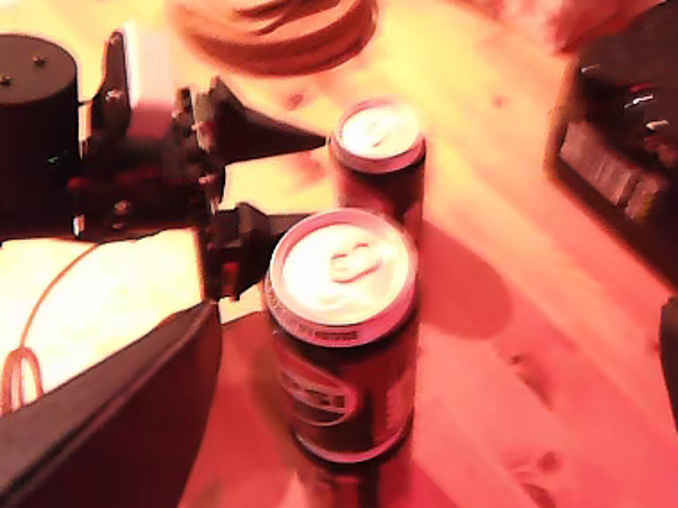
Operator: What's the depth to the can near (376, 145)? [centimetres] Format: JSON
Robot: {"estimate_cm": 51.7}
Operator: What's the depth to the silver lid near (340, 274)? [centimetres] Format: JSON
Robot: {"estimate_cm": 32.2}
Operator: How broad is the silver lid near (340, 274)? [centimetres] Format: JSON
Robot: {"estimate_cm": 5.9}
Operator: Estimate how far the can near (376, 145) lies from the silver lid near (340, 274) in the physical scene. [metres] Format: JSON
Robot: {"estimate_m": 0.202}
